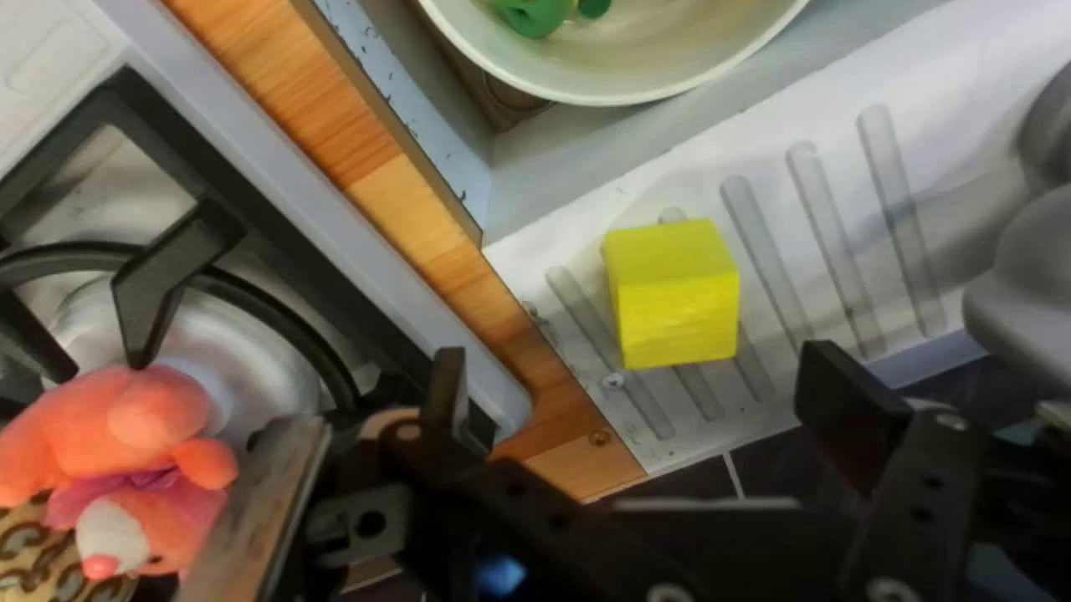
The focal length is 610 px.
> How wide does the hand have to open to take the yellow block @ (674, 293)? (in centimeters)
Approximately 3.1 centimeters
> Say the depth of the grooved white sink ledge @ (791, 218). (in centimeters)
Approximately 17.0 centimeters
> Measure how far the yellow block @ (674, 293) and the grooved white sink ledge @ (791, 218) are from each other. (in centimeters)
Approximately 4.7 centimeters
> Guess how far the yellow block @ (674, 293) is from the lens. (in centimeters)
Approximately 14.9 centimeters
